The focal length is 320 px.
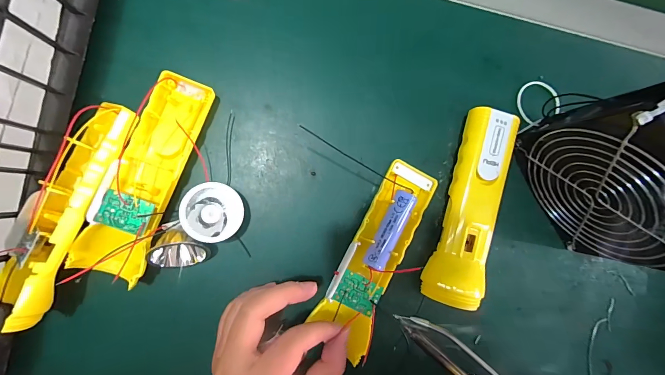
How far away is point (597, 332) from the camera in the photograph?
11.74 inches

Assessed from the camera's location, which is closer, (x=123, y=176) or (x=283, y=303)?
(x=283, y=303)

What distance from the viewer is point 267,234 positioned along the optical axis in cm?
27.6

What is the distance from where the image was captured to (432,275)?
10.60 inches

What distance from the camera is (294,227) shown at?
0.279 m

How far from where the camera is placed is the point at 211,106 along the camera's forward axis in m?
0.266

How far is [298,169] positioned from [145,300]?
167 mm

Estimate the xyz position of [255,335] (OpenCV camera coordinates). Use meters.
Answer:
(-0.049, 0.095, 0.205)

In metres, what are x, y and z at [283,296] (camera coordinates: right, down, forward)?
(-0.032, 0.072, 0.212)

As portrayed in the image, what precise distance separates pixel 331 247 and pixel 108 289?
0.184m

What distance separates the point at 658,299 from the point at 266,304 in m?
0.360

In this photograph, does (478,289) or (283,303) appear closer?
(283,303)

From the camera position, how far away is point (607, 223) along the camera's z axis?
23.9 centimetres

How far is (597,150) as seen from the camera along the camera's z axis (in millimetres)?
216

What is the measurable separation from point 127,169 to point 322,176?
0.154 m

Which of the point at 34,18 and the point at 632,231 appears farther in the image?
the point at 34,18

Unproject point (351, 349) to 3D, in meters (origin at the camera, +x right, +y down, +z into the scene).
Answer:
(0.015, 0.129, 0.254)

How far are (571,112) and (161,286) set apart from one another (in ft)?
1.194

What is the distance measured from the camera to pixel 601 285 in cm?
29.9

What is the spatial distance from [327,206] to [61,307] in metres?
0.226

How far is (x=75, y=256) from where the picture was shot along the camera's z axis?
236 millimetres
